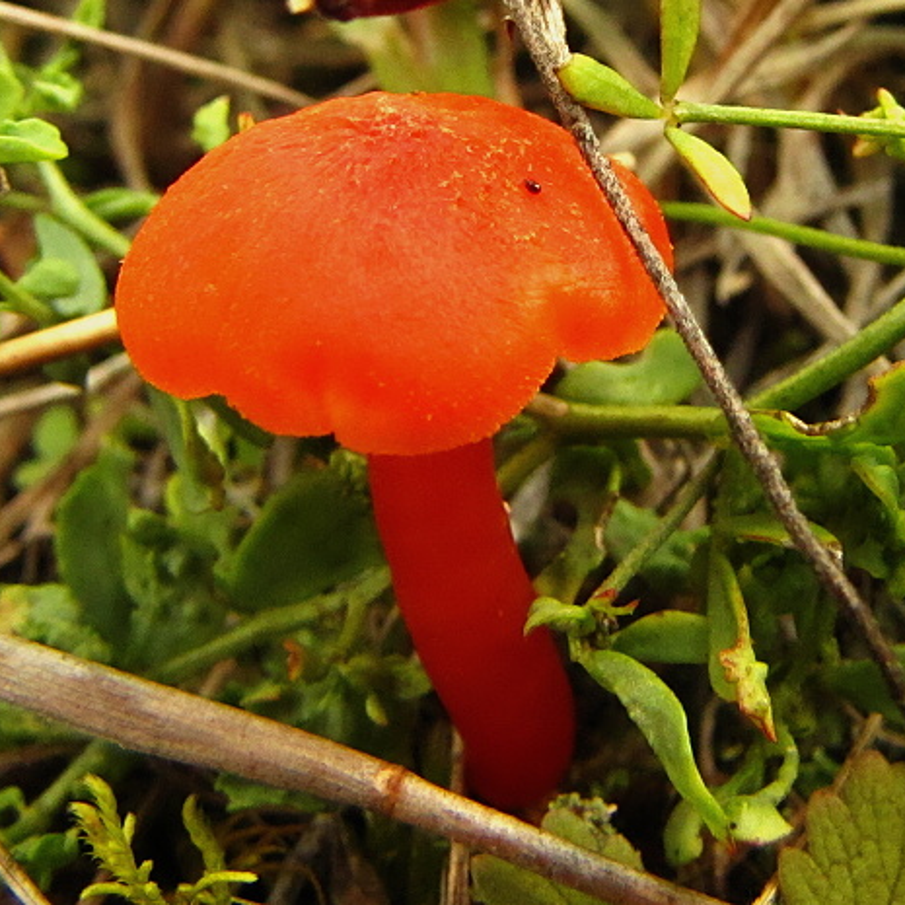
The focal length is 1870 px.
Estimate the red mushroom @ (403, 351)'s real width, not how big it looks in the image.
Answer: approximately 26 millimeters
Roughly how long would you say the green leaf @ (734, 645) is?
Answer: approximately 11 millimeters
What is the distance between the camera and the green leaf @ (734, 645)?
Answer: approximately 99 millimeters
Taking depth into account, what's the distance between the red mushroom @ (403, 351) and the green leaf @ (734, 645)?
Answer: approximately 25 millimeters
